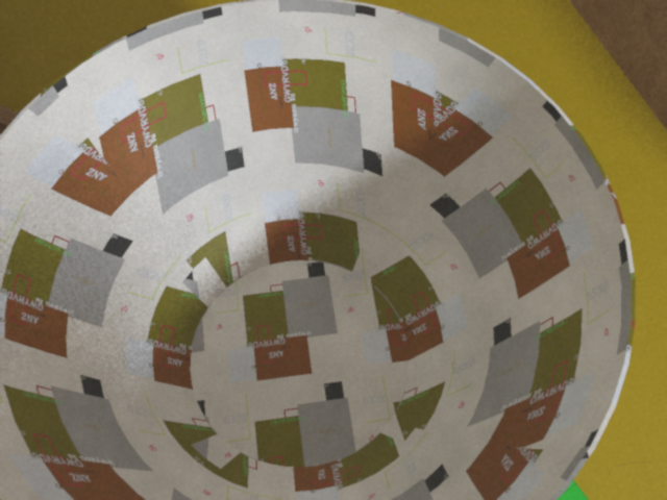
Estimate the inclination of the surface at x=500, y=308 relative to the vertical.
34 degrees.
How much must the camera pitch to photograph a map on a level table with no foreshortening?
29 degrees.
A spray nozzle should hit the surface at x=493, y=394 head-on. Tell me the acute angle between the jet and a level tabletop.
34 degrees.
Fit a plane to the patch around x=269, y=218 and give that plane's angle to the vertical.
37 degrees.
